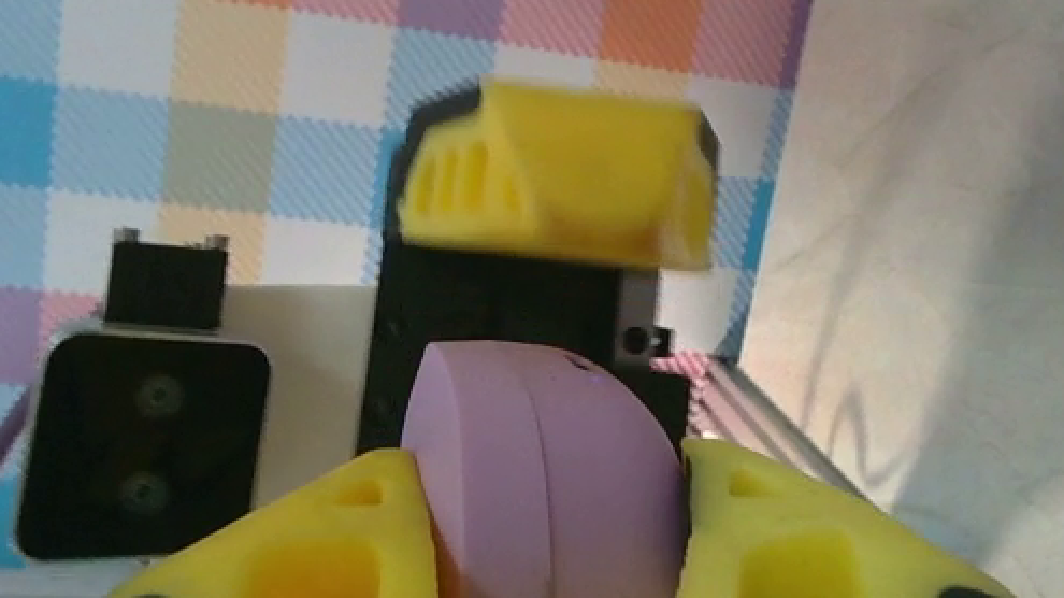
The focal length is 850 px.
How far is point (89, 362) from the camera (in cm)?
15.3
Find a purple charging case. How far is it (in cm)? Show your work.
Position in the image: (547, 491)
Edges: (433, 517), (682, 517)
Span in the image = 682 - 433 = 249 px
Actual span ≈ 2.3 cm
Depth = focal length · actual span / span in the image = 850 · 2.3 / 249 = 7.9 cm
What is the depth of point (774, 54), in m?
0.771
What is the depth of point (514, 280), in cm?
17.9
